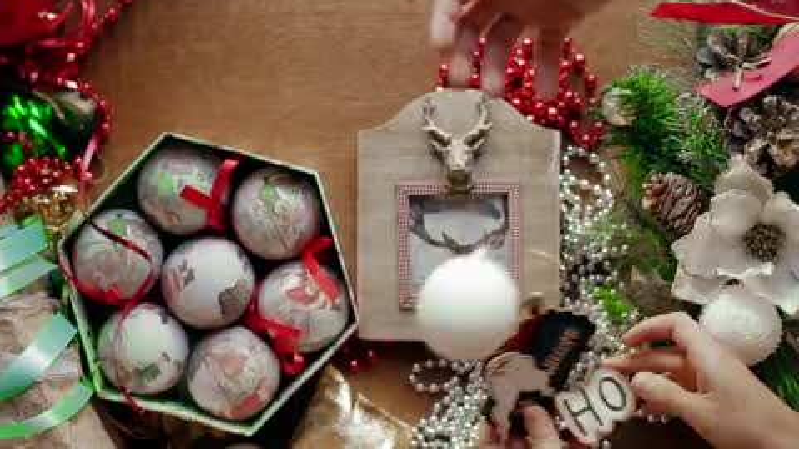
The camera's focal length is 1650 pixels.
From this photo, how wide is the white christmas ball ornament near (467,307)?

Something like 6.9 cm.

